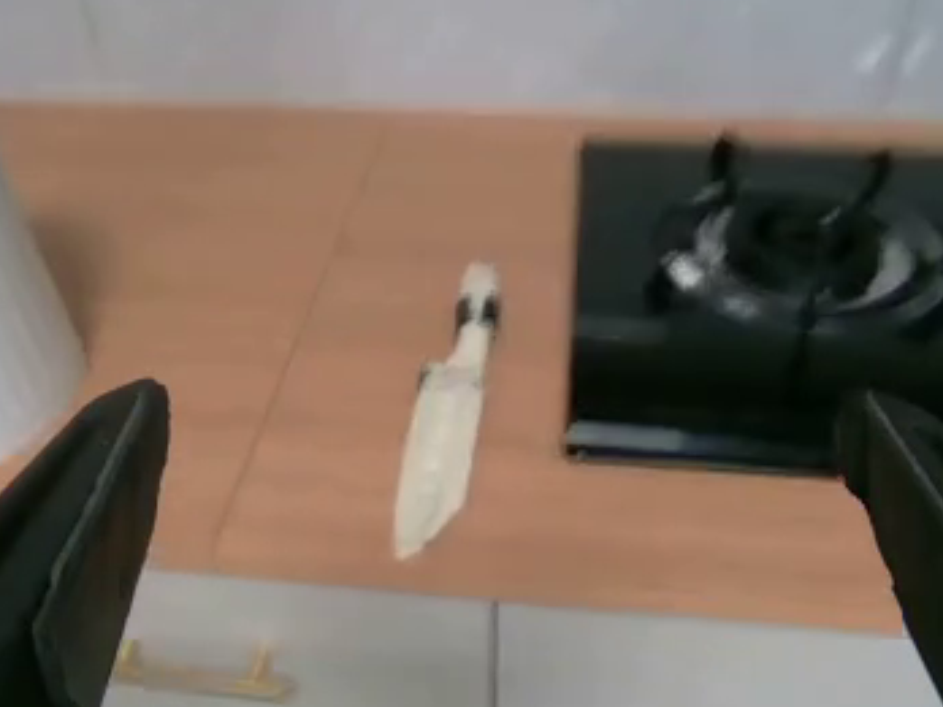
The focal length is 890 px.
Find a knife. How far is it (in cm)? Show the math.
Location: (443, 451)
Edge pixels: (413, 405), (480, 418)
Size in the image = sqrt((480 - 413)**2 + (418 - 405)**2) = 68 px
Physical size ~ 4.3 cm
Distance = focal length * physical size / size in the image = 890 * 4.3 / 68 = 56.3 cm
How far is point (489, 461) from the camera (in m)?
0.54
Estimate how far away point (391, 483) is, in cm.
52.9
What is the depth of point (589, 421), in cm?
55.5
